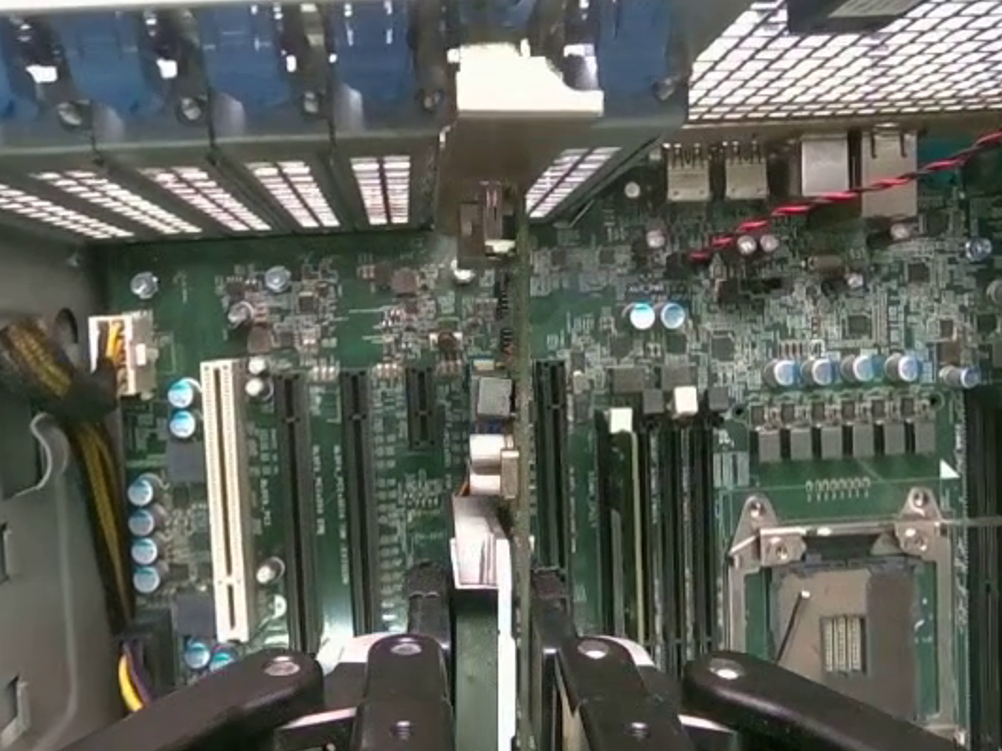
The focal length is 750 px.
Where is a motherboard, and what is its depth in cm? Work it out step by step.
Position in the image: (755, 476)
Edge pixels: (125, 446), (995, 446)
Size in pixels = 995 - 125 = 870 px
Real size ~ 28.3 cm
Distance = focal length * real size / size in pixels = 750 * 28.3 / 870 = 24.4 cm
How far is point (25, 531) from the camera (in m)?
0.19
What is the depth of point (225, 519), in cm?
22.4
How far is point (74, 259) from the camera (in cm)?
22.0
